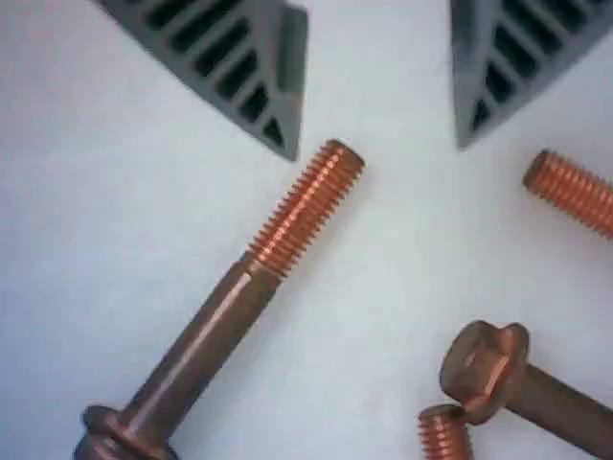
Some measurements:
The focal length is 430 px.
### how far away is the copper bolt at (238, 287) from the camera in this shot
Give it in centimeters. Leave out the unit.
16.5

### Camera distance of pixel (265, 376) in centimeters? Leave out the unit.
19.1

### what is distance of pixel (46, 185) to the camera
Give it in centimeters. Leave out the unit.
21.2

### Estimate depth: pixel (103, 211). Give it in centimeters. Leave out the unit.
20.7

